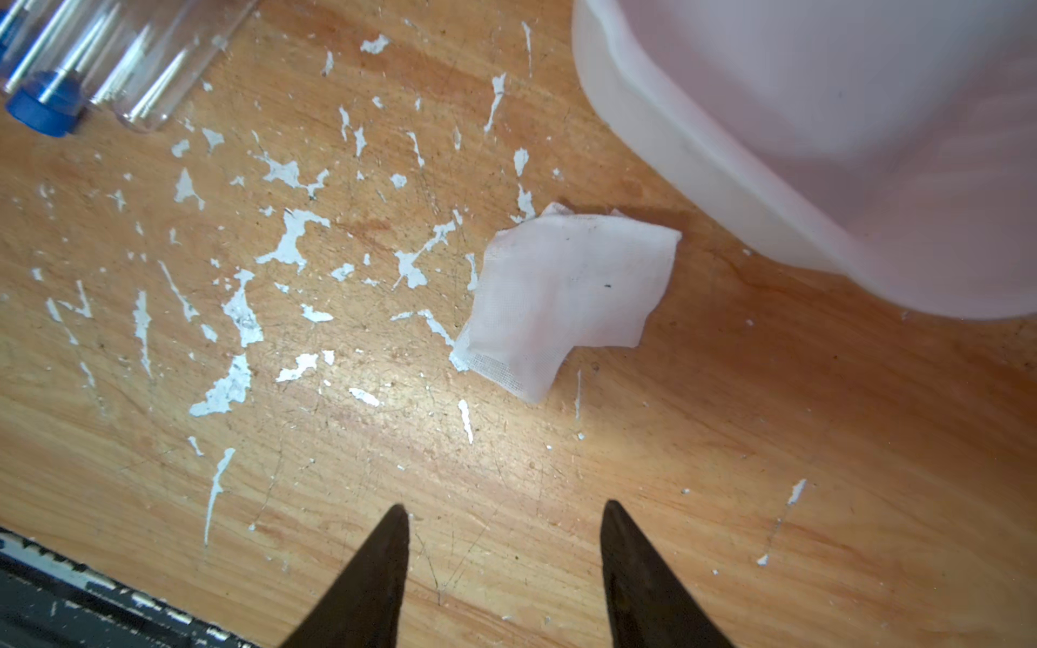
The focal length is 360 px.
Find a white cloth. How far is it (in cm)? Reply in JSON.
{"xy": [574, 277], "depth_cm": 15.0}
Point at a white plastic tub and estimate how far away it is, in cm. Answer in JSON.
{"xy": [840, 122], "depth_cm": 14.0}
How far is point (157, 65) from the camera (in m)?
0.152
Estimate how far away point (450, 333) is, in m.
0.161
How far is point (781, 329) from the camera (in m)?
0.154
